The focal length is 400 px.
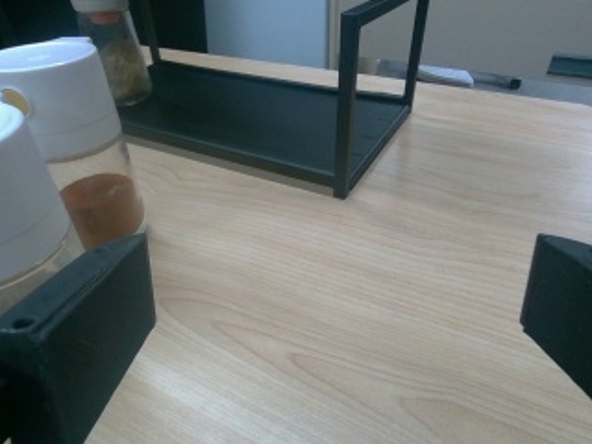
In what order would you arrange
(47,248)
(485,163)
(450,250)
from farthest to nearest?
1. (485,163)
2. (450,250)
3. (47,248)

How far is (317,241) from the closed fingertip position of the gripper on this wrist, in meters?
0.222

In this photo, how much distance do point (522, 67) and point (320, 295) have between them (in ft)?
5.207

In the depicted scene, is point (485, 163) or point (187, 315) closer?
point (187, 315)

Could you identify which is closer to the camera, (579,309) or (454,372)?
(579,309)

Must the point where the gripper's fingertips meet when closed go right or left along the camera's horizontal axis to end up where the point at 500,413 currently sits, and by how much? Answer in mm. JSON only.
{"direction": "right", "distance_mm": 102}

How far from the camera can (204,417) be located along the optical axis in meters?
0.220

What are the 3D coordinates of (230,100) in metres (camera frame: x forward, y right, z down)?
(0.551, -0.090, -0.166)

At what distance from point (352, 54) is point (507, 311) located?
0.731 feet

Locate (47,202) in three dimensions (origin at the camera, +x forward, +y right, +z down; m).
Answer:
(0.172, -0.106, -0.008)

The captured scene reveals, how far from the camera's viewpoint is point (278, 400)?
22.4cm

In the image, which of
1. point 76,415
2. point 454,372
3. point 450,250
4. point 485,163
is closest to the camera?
point 76,415

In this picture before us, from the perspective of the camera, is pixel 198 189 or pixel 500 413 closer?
pixel 500 413

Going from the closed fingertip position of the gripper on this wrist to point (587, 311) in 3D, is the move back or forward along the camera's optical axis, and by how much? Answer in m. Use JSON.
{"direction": "back", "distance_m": 0.034}

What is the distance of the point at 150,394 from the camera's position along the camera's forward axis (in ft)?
0.755

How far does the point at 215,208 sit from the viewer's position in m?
0.371

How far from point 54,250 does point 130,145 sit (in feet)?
1.102

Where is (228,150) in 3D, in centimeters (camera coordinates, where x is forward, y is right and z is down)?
(43.6, -7.3, -7.7)

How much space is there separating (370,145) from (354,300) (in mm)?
212

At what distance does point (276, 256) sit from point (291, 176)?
0.120 m

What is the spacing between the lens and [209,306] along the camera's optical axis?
11.03 inches

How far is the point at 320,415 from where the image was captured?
217mm

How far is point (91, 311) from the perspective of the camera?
0.067m

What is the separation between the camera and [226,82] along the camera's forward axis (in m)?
0.615

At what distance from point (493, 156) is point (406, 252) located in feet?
0.684

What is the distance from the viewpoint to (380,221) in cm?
35.5

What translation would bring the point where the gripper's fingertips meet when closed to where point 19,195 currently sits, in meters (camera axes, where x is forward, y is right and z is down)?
(0.046, -0.119, -0.017)
